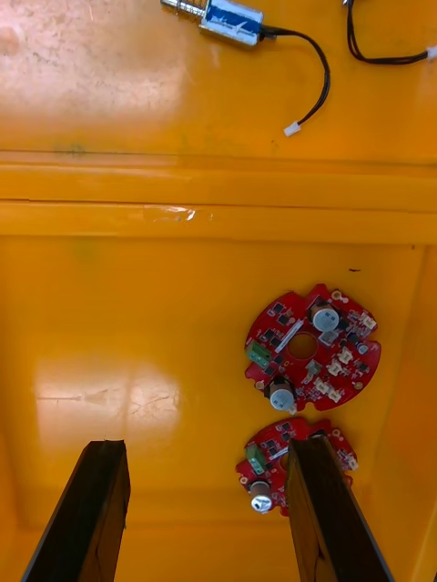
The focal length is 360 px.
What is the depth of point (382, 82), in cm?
20.1
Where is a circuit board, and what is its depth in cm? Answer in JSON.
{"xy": [341, 358], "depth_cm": 24.1}
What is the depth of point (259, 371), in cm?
25.6
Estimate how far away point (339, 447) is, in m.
0.279
